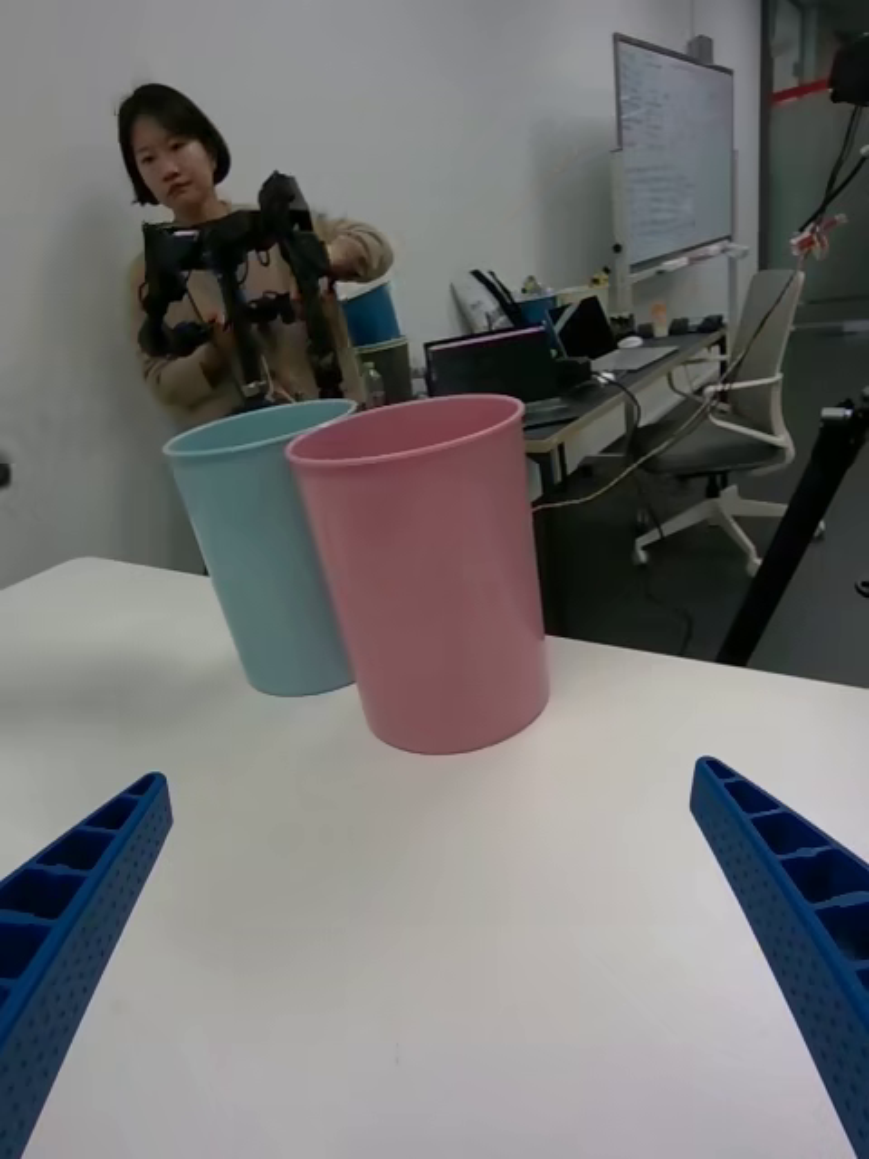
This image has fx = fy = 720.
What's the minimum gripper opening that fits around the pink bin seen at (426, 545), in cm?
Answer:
13.9cm.
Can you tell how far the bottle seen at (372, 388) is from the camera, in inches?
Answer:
65.9in.
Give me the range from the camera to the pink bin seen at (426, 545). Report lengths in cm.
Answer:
43.6cm.
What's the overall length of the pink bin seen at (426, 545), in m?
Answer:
0.267m.
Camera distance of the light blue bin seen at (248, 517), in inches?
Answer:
21.4in.
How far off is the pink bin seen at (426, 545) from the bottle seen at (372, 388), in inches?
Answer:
51.9in.
